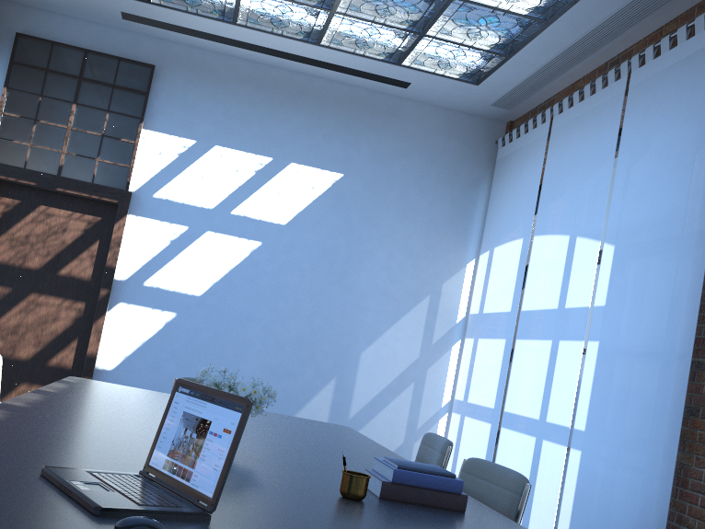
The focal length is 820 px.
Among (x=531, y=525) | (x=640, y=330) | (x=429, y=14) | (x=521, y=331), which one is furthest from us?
(x=521, y=331)

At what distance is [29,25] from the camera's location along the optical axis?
7779 millimetres

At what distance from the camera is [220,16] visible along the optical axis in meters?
7.25

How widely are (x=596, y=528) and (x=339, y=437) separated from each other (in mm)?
1923

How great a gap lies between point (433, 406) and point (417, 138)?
2.75m

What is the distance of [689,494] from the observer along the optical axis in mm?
4504

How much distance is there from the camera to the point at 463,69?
24.6 feet

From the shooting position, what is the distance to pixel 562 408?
19.6 feet

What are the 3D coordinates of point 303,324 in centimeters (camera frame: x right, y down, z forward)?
(-49, 60, 808)

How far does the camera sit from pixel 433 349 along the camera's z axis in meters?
8.33

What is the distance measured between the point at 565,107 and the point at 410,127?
6.08 ft

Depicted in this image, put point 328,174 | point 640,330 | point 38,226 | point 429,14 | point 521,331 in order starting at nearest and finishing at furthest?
point 640,330
point 429,14
point 521,331
point 38,226
point 328,174

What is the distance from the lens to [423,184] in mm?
8452

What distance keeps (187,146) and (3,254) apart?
6.67ft

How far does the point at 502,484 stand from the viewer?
3235 millimetres

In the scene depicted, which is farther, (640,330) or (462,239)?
(462,239)

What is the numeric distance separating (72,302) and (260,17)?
3.20 metres

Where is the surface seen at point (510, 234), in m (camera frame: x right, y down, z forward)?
(1.47, -0.28, 7.71)

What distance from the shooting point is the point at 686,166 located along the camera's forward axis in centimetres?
510

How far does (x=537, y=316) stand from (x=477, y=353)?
4.14 ft

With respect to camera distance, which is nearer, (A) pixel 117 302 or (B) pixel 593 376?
(B) pixel 593 376

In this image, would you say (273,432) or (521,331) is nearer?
(273,432)

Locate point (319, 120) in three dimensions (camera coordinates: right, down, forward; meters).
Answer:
(-0.33, -1.46, 8.29)
